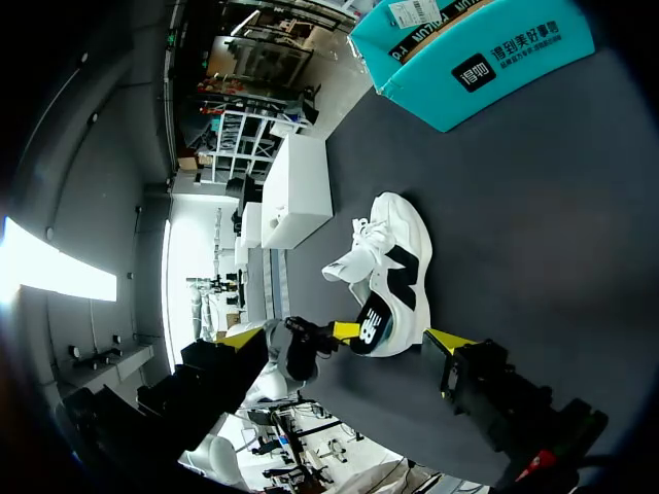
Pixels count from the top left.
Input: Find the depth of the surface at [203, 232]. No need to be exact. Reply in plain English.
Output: It's roughly 4.1 meters from the lens.
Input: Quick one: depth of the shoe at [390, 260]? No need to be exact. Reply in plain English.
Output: 0.3 meters.
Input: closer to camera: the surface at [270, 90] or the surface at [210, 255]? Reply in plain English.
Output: The surface at [270, 90] is nearer the lens.
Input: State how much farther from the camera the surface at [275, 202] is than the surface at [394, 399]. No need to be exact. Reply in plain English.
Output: The gap is 0.4 meters.
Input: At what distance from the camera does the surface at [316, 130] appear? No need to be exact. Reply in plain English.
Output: The camera is 2.8 meters from the surface at [316, 130].
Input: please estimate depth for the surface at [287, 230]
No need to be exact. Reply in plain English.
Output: About 0.7 meters from the camera.
